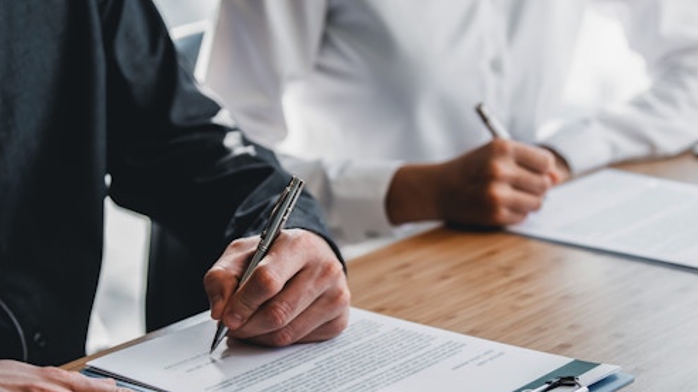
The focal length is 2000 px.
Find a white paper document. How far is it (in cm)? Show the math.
Location: (357, 381)
Opposite edges: (89, 364), (612, 372)
Span in the image = √((612 - 89)² + (372 - 364)²) = 523 px
Actual span ≈ 34.9 cm
Distance from the camera = focal length × actual span / span in the image = 2000 × 34.9 / 523 = 133.5 cm
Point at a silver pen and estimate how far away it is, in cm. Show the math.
Location: (266, 241)
Opposite edges: (210, 354), (298, 179)
Span in the image = √((298 - 210)² + (354 - 179)²) = 196 px
Actual span ≈ 13.9 cm
Distance from the camera = focal length × actual span / span in the image = 2000 × 13.9 / 196 = 141.8 cm
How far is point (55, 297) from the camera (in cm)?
169.2
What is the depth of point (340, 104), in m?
1.934
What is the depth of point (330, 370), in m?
1.357
